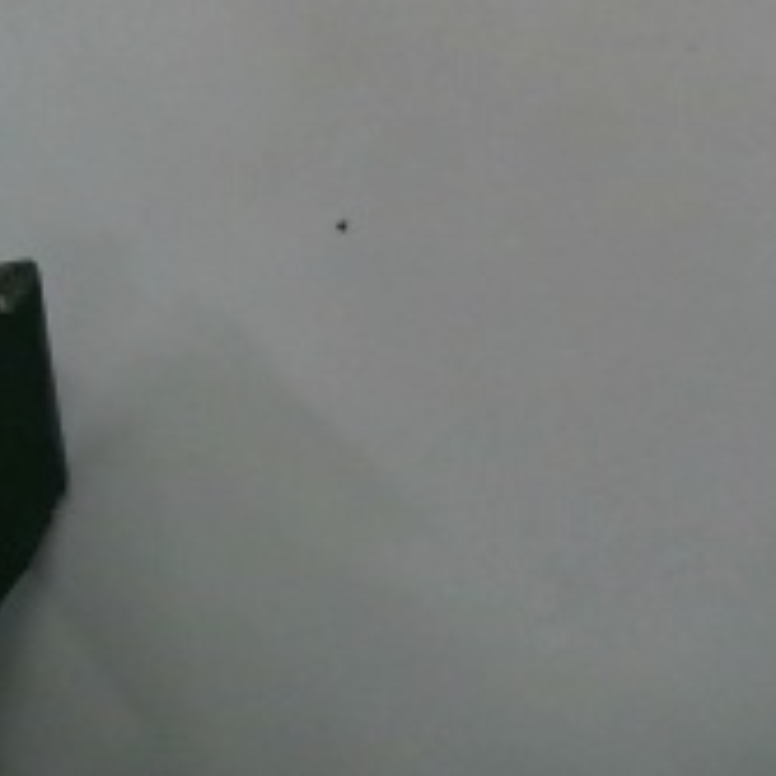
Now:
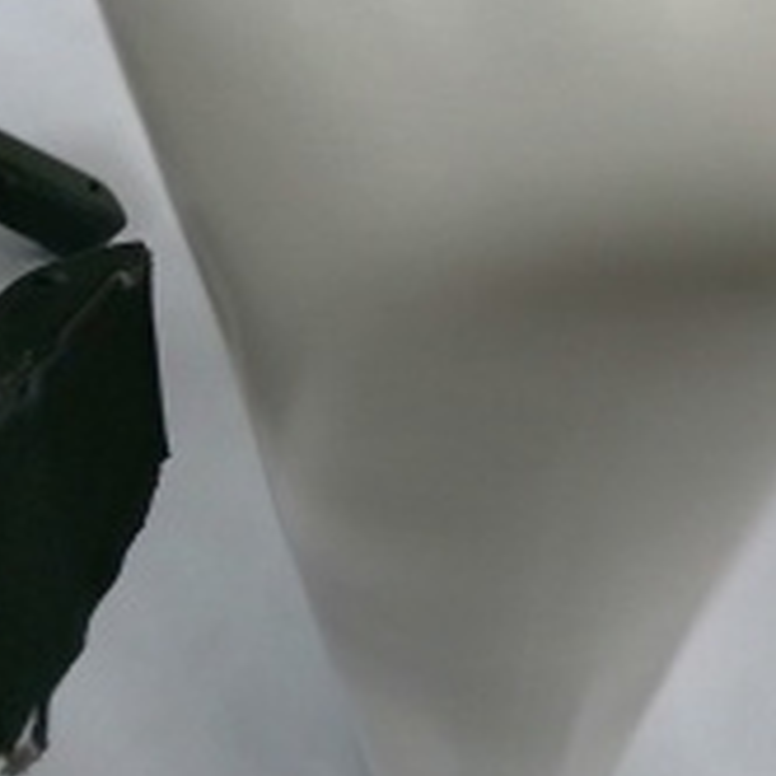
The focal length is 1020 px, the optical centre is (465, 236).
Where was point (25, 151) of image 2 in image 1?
out of view
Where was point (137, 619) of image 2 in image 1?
out of view
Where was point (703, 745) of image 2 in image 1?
out of view
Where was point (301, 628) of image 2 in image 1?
out of view
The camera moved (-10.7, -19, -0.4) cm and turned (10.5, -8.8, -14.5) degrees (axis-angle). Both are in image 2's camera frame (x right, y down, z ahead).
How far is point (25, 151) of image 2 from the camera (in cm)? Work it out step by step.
In image 1: out of view, so can't triangulate
Depth ≈ 23.9 cm
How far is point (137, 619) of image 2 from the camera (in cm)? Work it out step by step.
In image 1: out of view, so can't triangulate
Depth ≈ 20.8 cm
